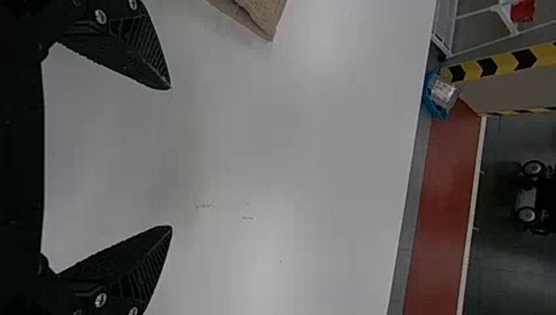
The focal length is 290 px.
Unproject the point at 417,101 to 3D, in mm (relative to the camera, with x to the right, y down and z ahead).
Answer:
(223, -90, 468)

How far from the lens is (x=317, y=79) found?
0.339m

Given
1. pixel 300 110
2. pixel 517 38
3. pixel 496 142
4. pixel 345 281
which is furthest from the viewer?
pixel 496 142

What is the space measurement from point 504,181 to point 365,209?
11.221 feet

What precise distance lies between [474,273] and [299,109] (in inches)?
118.63

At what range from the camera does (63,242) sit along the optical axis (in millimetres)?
200

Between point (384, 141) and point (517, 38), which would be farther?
point (517, 38)

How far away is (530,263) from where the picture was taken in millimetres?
3476

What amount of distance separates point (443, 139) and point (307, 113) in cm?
222.8

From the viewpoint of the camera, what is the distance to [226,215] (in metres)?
0.272

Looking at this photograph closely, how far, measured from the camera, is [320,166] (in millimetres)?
343

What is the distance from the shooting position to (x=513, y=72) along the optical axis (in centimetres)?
183.5

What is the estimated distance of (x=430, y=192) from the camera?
2.083 meters

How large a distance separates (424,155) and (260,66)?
2.011m

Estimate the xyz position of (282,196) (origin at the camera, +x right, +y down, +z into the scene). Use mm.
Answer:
(0, 43, 311)

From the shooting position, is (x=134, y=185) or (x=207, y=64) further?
(x=207, y=64)

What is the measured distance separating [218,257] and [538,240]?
4854mm

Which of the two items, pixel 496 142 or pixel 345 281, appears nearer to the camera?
pixel 345 281

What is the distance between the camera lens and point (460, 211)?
7.802ft

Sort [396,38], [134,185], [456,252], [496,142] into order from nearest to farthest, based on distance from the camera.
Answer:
1. [134,185]
2. [396,38]
3. [456,252]
4. [496,142]

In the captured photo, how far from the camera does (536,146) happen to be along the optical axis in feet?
11.841

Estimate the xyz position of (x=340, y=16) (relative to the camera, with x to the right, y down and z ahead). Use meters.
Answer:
(0.074, -0.178, 0.360)
